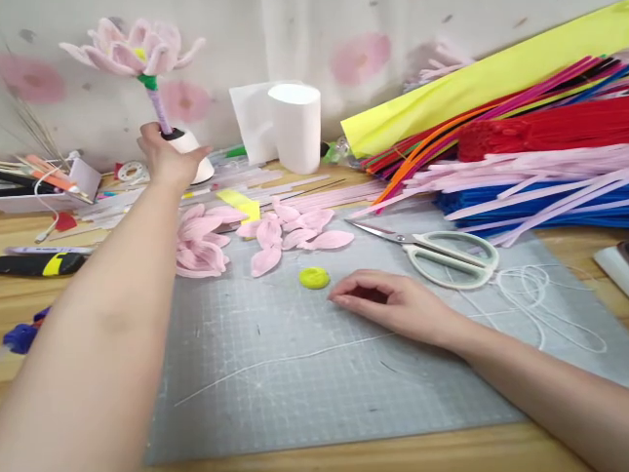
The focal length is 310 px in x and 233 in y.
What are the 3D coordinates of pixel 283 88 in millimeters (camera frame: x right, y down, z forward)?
(-38, -230, 349)

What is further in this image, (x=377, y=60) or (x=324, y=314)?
(x=377, y=60)

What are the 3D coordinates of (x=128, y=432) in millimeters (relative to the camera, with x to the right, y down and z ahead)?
(-100, 140, 160)

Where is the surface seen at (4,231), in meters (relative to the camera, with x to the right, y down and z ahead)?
(-0.488, -0.007, 0.415)

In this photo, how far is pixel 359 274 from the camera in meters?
0.315

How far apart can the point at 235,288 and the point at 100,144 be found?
362 mm

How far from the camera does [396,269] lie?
0.377 m

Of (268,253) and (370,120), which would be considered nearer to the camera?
(268,253)

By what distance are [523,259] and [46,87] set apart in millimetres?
620

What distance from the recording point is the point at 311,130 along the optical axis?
1.286ft

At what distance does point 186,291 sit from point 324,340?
17.1 cm

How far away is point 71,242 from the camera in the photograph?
0.399m

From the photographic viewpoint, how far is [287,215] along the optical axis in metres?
0.401

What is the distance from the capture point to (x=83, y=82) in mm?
320

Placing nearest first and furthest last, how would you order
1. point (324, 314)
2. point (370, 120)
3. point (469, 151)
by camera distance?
point (324, 314) < point (469, 151) < point (370, 120)

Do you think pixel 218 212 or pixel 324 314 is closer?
pixel 324 314

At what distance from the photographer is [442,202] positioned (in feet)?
1.355

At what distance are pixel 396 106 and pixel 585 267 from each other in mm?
327

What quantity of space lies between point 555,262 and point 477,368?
18.9 cm

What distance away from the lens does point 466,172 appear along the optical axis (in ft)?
1.194

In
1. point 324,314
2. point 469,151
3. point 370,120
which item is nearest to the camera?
point 324,314

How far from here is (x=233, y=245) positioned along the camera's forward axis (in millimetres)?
390

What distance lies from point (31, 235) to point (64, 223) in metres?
0.062
